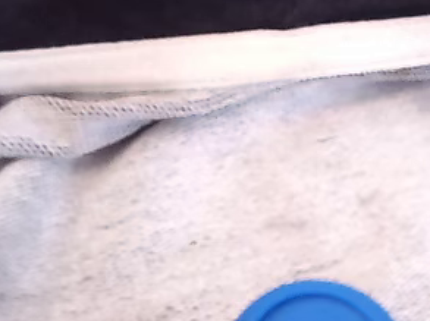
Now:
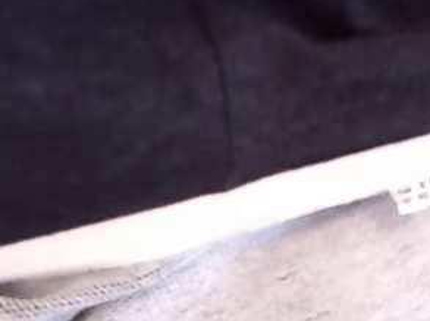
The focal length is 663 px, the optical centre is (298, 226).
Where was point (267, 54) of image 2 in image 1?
out of view
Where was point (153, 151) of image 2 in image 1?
out of view
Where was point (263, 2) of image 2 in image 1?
out of view
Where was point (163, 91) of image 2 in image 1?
out of view
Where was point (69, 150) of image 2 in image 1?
out of view
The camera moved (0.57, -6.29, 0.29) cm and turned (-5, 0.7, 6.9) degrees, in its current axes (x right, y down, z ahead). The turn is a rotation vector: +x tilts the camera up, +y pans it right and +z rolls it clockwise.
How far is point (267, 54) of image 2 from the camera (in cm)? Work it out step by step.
In image 1: out of view, so can't triangulate
Estimated depth ≈ 17.9 cm
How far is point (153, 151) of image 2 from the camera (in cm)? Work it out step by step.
In image 1: out of view, so can't triangulate
Estimated depth ≈ 16.7 cm
